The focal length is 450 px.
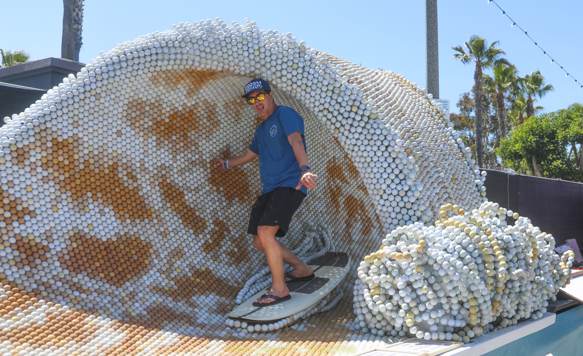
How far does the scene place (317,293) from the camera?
287cm

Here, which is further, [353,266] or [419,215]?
[353,266]

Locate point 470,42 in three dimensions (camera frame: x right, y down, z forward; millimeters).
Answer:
(6628, -5028, 16781)

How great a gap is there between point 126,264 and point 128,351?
75 cm

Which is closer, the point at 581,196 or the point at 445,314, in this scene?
the point at 445,314

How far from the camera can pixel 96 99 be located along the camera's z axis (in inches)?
110

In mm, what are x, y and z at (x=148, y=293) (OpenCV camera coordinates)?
(-877, 708, 2777)

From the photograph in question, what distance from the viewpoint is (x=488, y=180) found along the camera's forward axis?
5.41 m

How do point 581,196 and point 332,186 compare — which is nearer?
point 332,186

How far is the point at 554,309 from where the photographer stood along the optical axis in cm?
300

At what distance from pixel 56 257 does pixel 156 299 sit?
62 centimetres

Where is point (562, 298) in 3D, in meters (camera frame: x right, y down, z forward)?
(1.91, 0.85, 3.20)

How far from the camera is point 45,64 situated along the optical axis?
355 centimetres

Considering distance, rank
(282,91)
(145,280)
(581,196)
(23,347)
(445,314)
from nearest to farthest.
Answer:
(23,347)
(445,314)
(145,280)
(282,91)
(581,196)

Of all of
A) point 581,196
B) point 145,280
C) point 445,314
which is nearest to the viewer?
point 445,314

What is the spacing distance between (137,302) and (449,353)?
1742 millimetres

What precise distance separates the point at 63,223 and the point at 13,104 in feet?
3.66

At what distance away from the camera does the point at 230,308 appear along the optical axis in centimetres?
292

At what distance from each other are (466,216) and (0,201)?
2.65 metres

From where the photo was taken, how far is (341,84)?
307 cm

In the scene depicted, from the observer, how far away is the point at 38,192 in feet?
8.46

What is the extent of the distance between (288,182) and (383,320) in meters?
0.99

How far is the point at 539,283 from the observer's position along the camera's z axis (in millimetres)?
2756
